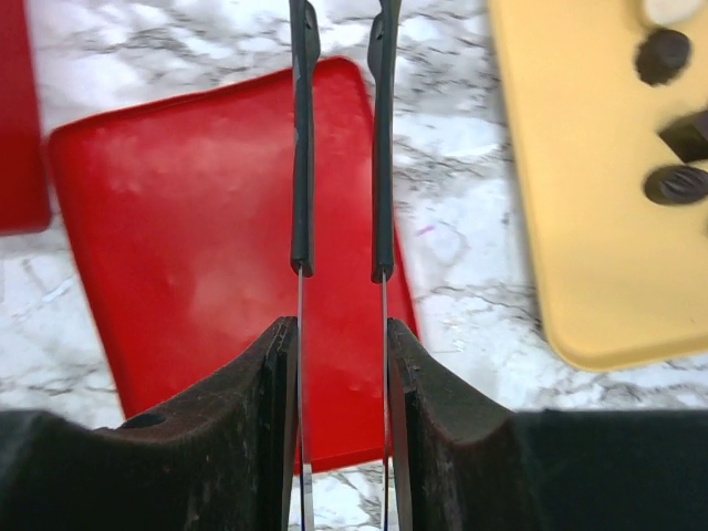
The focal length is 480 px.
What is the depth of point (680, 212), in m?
0.29
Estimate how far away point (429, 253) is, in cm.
30.0
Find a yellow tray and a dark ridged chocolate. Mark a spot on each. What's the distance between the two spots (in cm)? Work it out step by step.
Yellow tray: pixel (655, 293), depth ≈ 29.6 cm
Dark ridged chocolate: pixel (678, 185), depth ≈ 27.1 cm
Offset across the image ≈ 6.3 cm
Depth offset = 29.6 − 27.1 = 2.5 cm
Distance = √(offset across the image² + depth offset²) = √(6.3² + 2.5²) = 6.8 cm
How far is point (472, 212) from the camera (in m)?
0.29
